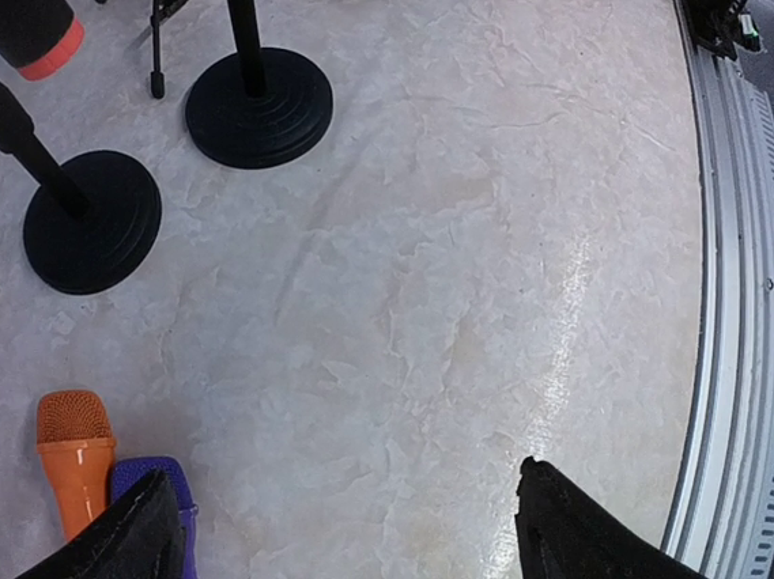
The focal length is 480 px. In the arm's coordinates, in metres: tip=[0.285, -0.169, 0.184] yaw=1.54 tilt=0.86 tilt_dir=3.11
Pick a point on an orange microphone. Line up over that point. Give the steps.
Orange microphone: at (76, 451)
Going straight down, the gripper lands at: (347, 468)
Offset right in the image: about -0.144 m
Offset up in the image: about 0.002 m
Image right, in the arm's axes = (cos(yaw), sin(yaw)) = (cos(1.54), sin(1.54)) = (0.031, 1.000)
Image up, in the arm's axes = (-sin(yaw), cos(yaw)) = (-1.000, 0.031)
Move = offset right * image right + offset up * image up = -0.144 * (0.031, 1.000) + 0.002 * (-1.000, 0.031) = (-0.006, -0.144) m
Goal = tip + move = (0.285, -0.169) + (-0.006, -0.144) = (0.279, -0.313) m
Distance to move = sqrt((-0.006)^2 + (-0.144)^2) = 0.144 m
Lined up already (within 0.02 m)? 0.144 >= 0.02, so no
